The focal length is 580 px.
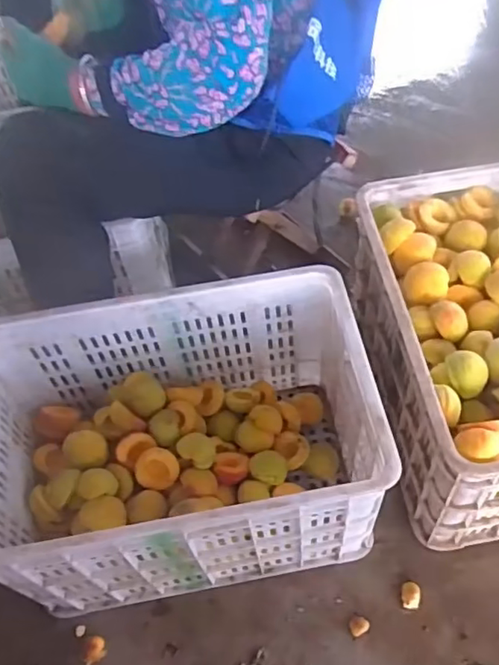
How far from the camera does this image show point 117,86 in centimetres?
76.5

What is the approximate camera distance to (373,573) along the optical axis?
0.804 meters

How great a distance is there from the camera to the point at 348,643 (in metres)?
0.749

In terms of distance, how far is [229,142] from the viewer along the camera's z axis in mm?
895

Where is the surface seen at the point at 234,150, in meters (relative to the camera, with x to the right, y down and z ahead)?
(-0.017, -0.246, 0.907)

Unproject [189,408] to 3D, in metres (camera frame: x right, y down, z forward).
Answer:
(-0.096, 0.130, 0.944)

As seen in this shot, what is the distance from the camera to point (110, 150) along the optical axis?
33.10 inches

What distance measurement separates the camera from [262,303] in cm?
86.8

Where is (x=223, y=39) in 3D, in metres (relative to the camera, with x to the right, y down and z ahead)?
(-0.024, -0.304, 0.717)

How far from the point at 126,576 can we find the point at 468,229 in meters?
0.709

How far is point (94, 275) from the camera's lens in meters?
0.956

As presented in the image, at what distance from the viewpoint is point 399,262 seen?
889 millimetres

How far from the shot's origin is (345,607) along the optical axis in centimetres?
77.8

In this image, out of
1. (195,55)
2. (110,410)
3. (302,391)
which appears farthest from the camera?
(302,391)

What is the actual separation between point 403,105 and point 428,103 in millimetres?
69

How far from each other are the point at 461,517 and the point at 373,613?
193mm

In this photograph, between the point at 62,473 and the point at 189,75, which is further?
the point at 62,473

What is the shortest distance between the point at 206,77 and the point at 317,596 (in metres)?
0.688

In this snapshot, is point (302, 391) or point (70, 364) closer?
point (70, 364)

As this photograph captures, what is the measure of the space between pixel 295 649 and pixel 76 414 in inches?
20.18

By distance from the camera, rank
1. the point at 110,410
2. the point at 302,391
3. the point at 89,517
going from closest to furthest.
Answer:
1. the point at 89,517
2. the point at 110,410
3. the point at 302,391

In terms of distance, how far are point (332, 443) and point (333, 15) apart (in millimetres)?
592

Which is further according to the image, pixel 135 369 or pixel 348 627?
pixel 135 369
